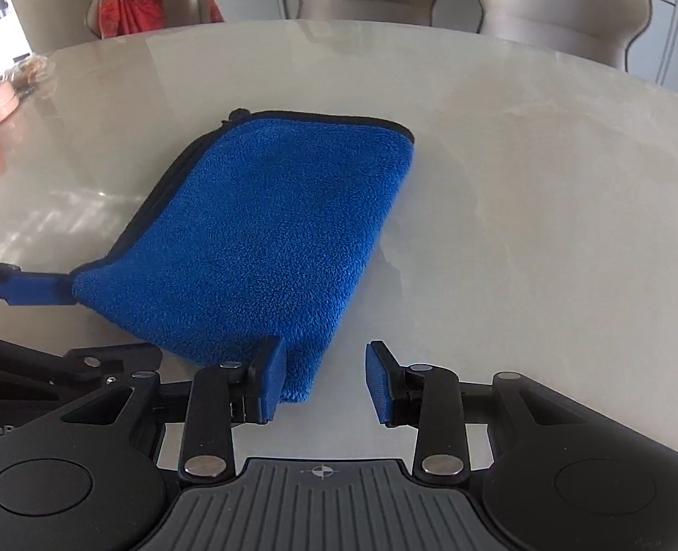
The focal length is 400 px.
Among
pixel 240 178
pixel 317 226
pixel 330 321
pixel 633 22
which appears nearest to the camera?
pixel 330 321

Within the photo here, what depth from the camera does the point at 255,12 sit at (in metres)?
1.19

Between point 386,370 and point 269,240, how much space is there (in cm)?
12.0

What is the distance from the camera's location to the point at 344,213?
214mm

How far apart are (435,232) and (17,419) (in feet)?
0.72

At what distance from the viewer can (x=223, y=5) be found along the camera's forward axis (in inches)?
47.01

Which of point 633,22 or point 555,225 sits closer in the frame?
point 555,225

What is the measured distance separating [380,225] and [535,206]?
0.11 metres

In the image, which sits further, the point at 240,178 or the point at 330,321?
the point at 240,178

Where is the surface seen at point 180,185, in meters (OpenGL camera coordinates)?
(-0.103, 0.058, -0.241)

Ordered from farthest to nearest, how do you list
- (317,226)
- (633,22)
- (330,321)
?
(633,22) > (317,226) > (330,321)

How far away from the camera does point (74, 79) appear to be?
489mm

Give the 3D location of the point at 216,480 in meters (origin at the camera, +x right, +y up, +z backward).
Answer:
(-0.019, -0.033, -0.056)

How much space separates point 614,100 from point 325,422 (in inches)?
15.71

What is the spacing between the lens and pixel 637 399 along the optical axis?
0.497 feet

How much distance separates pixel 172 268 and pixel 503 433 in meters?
0.17

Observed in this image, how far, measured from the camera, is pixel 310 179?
0.763 ft

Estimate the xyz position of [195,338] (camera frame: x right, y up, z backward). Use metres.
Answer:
(-0.064, -0.028, -0.170)

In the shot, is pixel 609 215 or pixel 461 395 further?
pixel 609 215

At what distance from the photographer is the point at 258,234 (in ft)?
0.68

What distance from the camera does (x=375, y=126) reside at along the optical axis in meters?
0.26

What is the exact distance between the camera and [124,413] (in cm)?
6.9

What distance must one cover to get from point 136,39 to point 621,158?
735 mm
